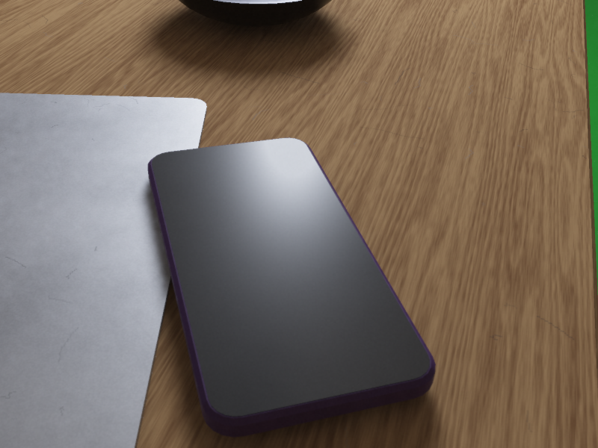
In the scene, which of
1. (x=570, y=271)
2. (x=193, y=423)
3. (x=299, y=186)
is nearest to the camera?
(x=193, y=423)

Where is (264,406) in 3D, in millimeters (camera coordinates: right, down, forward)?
(-10, 52, 204)

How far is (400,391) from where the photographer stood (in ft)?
0.696

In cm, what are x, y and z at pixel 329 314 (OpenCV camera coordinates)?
(1.0, 3.0, 23.5)

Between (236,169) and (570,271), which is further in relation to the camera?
(236,169)

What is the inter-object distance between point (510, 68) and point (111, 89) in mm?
229

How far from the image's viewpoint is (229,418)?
200 millimetres

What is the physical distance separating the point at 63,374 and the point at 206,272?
58mm

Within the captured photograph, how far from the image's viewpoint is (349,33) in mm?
455

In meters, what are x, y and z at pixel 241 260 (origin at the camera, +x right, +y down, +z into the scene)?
(-0.021, 0.013, 0.255)

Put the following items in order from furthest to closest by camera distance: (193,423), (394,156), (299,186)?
(394,156) > (299,186) > (193,423)

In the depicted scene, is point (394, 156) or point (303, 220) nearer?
point (303, 220)

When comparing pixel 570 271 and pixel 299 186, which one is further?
pixel 299 186

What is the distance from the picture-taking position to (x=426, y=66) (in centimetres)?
41.9

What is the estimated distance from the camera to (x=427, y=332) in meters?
0.245

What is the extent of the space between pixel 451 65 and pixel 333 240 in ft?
0.658

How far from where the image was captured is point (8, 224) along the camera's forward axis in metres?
0.281

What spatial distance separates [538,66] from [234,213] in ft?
0.786

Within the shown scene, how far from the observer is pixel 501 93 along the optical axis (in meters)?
0.394

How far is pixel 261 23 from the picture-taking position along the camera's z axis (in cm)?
44.1

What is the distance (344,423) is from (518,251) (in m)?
0.112

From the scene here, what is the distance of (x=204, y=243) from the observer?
26.2cm

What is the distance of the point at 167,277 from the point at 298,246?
4.9 centimetres
